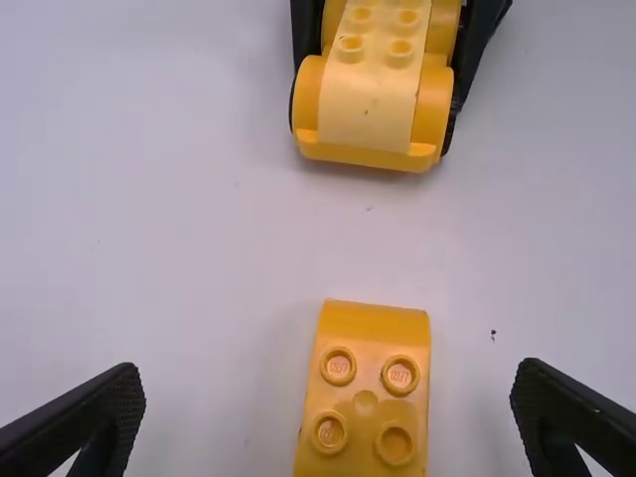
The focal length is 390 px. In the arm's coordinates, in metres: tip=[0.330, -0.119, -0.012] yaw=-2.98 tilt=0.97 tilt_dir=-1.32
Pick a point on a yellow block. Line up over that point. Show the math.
Yellow block: pixel (365, 419)
Spot straight below the gripper: (330, 385)
Gap right in the image ≈ 0.008 m
Gap up in the image ≈ -0.008 m
Image right, in the arm's axes = (cos(yaw), sin(yaw)) = (cos(-2.98), sin(-2.98)) = (-0.987, -0.161)
Image up, in the arm's axes = (-sin(yaw), cos(yaw)) = (0.161, -0.987)
Move = gap right × image right + gap up × image up = 0.008 × (-0.987, -0.161) + (-0.008) × (0.161, -0.987) = (-0.009, 0.007) m
New position = tip + move = (0.330, -0.119) + (-0.009, 0.007) = (0.321, -0.112) m
Length of the move = √((-0.009)² + 0.007²) = 0.011 m
Lined up to begin with (within 0.02 m)? 0.011 < 0.02, so yes
